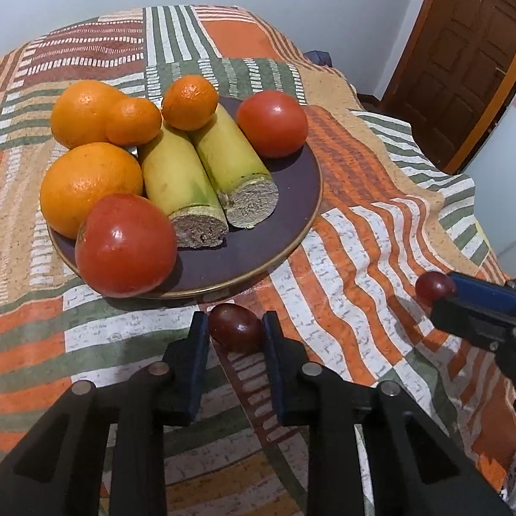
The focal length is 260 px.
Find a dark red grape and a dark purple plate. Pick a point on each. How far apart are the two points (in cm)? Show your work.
Dark red grape: at (236, 328), depth ~ 11.0 cm
Dark purple plate: at (258, 251), depth ~ 13.6 cm
Difference across the image ~ 3.5 cm
Depth difference = 13.6 - 11.0 = 2.6 cm
Total distance = sqrt(difference across the image**2 + depth difference**2) = sqrt(3.5**2 + 2.6**2) = 4.4 cm
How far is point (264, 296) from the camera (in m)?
0.135
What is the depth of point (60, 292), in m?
0.120
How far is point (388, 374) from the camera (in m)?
0.109
